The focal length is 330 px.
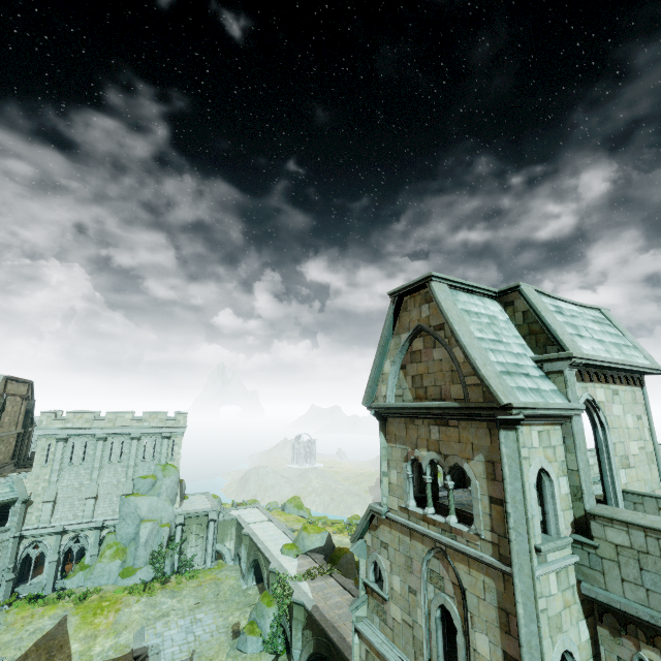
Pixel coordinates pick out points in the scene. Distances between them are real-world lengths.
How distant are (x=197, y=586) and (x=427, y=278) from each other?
39093 millimetres

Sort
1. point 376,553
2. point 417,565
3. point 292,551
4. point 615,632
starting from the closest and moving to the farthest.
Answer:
point 615,632 < point 417,565 < point 376,553 < point 292,551

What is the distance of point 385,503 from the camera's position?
1311cm

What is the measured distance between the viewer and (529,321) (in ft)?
38.9

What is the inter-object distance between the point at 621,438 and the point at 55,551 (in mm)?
45475

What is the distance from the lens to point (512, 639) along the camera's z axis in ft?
27.5

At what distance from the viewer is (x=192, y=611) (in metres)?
29.6

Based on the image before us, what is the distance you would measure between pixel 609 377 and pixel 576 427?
3.99m

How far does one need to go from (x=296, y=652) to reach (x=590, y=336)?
87.3 feet

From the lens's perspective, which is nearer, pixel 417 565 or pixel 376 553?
pixel 417 565

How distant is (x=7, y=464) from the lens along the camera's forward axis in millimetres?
36406

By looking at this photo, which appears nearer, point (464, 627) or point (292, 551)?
point (464, 627)

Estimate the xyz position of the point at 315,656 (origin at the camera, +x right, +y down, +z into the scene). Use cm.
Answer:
(-94, 2040, 2069)

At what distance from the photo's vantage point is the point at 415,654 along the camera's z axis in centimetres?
1101

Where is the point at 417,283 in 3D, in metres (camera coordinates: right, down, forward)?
(3.15, -1.70, 11.94)

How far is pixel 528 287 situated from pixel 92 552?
44.1 meters

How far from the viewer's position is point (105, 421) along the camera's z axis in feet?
118

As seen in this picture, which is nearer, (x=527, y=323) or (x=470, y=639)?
(x=470, y=639)

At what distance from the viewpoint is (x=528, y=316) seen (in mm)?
11898

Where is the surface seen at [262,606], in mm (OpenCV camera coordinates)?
(-5322, 21734, 26000)

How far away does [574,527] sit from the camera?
9695 mm

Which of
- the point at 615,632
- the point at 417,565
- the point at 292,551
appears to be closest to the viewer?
the point at 615,632

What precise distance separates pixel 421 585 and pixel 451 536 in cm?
236
